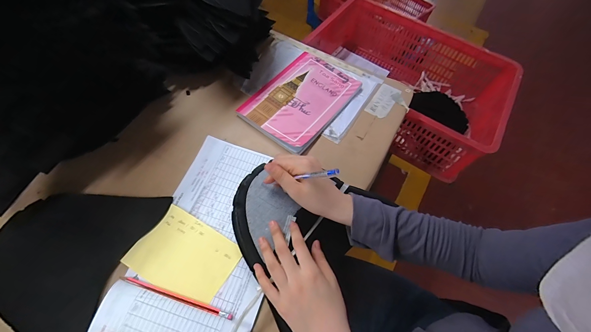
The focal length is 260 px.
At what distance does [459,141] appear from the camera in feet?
2.151

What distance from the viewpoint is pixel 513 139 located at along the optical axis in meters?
1.586

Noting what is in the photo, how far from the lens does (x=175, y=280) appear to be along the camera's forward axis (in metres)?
0.396

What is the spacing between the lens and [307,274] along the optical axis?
1.101 feet

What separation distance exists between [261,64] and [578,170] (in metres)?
1.924

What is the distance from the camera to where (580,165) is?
59.52 inches

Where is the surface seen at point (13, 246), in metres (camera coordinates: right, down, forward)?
(-0.433, 0.123, 0.404)

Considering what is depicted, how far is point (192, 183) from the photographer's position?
0.476 meters

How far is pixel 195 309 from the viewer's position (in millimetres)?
375

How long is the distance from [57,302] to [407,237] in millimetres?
508

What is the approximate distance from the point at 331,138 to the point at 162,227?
0.353 meters

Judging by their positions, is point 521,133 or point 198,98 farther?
point 521,133

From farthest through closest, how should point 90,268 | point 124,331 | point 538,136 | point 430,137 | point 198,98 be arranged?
point 538,136
point 430,137
point 198,98
point 90,268
point 124,331

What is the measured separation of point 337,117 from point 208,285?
0.401m

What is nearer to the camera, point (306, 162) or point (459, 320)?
point (306, 162)

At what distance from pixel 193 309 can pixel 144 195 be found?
212 mm

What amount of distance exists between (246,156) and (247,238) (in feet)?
0.594

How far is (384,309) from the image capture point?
1.617 feet

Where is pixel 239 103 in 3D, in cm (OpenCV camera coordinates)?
(-12.2, -13.7, 57.8)

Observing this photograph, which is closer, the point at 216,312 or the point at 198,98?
the point at 216,312

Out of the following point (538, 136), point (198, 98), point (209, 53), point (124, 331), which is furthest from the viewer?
point (538, 136)

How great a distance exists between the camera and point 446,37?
85.5cm

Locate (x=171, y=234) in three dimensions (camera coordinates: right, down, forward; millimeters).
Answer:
(-203, 112, 430)
